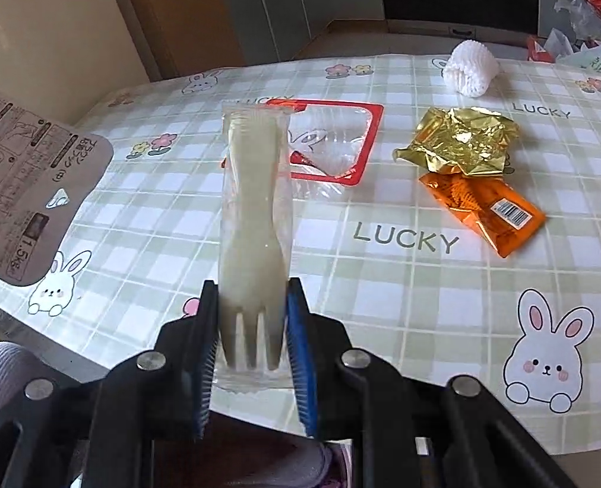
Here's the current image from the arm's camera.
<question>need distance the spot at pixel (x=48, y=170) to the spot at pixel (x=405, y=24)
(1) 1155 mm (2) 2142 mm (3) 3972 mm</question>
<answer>(2) 2142 mm</answer>
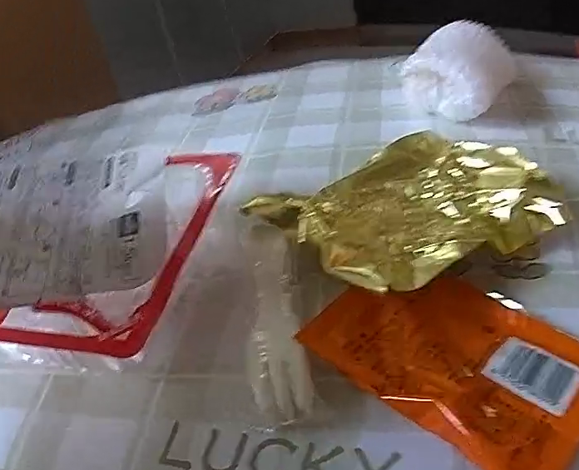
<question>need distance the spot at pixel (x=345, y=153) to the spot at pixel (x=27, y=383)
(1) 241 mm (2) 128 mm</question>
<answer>(1) 241 mm</answer>
